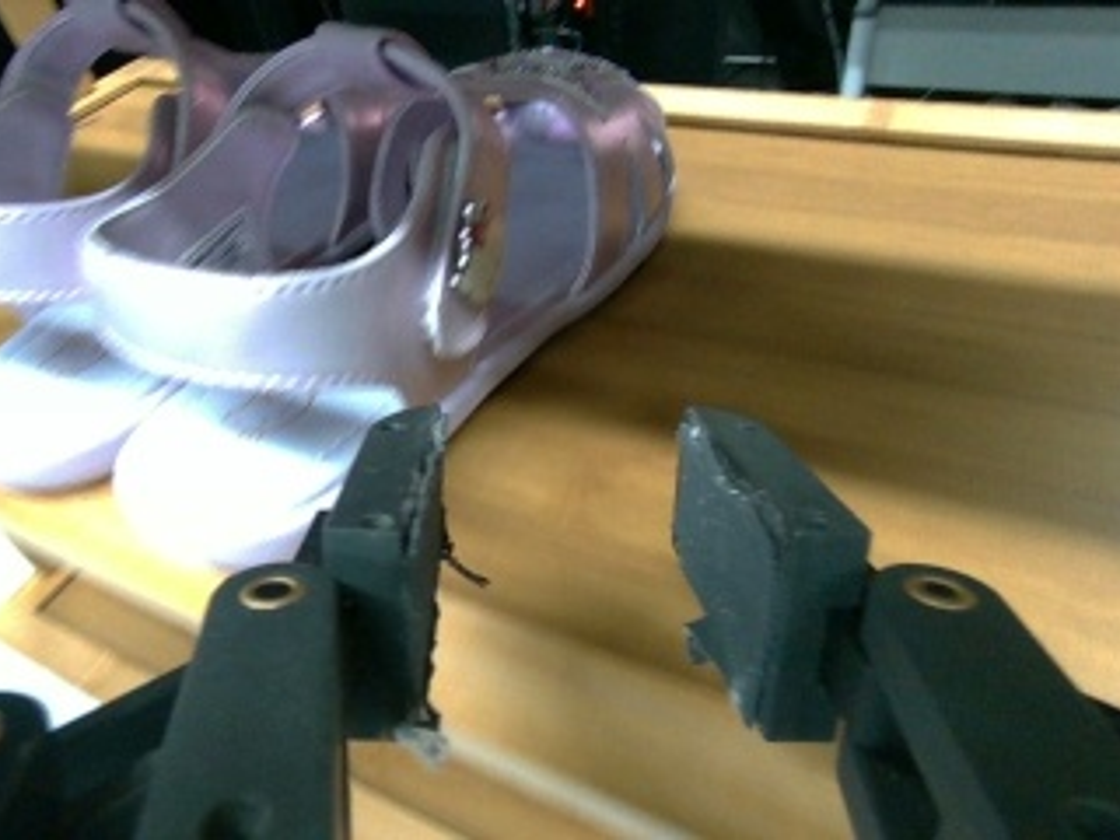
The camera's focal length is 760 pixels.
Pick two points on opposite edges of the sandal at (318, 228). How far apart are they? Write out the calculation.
True size ≈ 7.7 cm
Opposite edges: (231, 127), (473, 408)
Apparent size = √((473 - 231)² + (408 - 127)²) = 371 px
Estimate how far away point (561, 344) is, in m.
0.18
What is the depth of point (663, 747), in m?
0.11
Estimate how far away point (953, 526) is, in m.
0.13
